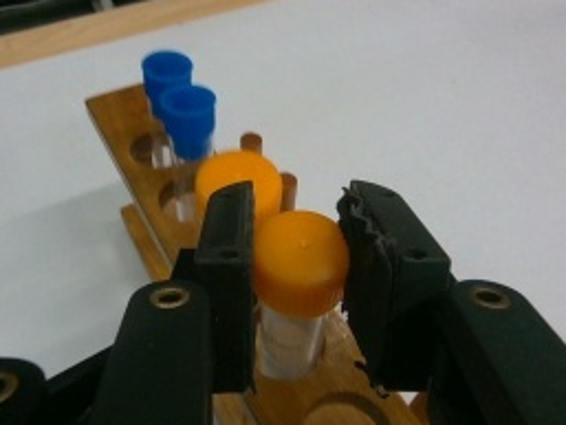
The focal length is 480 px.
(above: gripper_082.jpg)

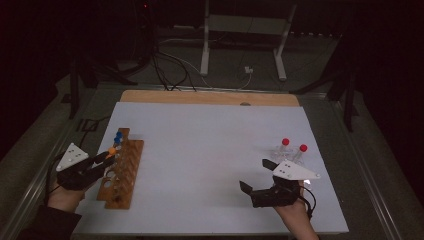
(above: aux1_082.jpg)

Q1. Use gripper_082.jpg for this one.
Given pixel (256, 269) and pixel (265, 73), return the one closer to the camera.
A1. Pixel (256, 269)

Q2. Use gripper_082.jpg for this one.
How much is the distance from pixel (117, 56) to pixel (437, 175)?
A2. 26.1 centimeters

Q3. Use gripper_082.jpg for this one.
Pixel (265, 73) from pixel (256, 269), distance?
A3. 29.9 centimeters

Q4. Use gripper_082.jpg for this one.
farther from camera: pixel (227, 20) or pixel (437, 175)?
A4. Pixel (227, 20)

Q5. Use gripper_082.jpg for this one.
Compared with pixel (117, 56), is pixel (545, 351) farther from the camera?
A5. No

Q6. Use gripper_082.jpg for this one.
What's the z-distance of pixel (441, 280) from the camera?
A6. 7.6 centimeters

